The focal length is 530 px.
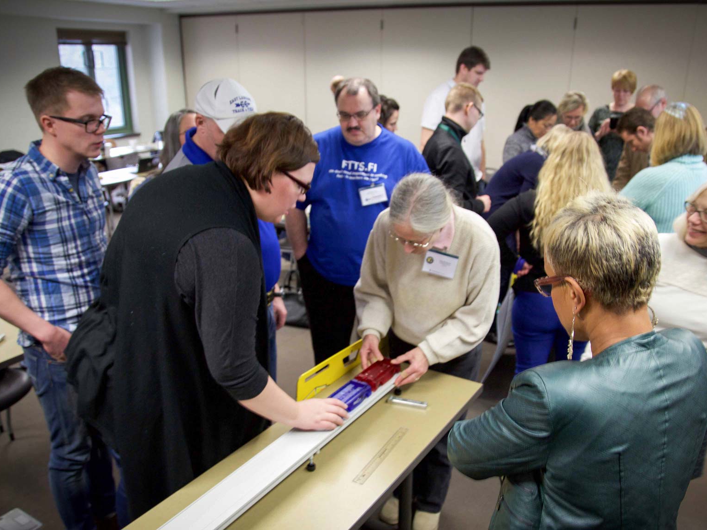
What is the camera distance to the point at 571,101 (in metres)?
3.80

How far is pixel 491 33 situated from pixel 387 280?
5689 millimetres

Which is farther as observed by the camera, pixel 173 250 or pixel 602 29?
pixel 602 29

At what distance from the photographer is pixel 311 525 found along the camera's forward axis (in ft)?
3.85

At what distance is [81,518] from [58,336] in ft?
2.22

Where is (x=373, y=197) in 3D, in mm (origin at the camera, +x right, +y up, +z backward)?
(86, 282, -2196)

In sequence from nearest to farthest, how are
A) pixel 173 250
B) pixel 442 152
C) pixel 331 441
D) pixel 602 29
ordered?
pixel 173 250 → pixel 331 441 → pixel 442 152 → pixel 602 29

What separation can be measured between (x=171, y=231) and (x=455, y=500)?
1741 millimetres

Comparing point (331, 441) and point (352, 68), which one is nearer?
point (331, 441)

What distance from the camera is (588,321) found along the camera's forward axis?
94cm

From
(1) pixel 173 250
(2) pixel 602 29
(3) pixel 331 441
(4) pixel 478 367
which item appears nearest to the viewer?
(1) pixel 173 250

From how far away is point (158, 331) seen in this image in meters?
1.20

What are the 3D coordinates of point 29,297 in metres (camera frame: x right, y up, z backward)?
(-1.03, -0.11, -1.73)

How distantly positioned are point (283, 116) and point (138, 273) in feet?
1.64

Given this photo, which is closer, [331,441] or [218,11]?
[331,441]

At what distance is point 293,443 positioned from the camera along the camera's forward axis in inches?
53.4

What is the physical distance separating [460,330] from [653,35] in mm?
5589

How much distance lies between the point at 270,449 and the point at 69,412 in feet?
2.75

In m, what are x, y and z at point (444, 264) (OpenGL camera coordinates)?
(0.29, 0.00, -1.67)

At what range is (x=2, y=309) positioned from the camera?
1.61m

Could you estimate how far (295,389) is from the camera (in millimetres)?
3067

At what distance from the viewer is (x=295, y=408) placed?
134 cm

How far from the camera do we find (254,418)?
1481 millimetres
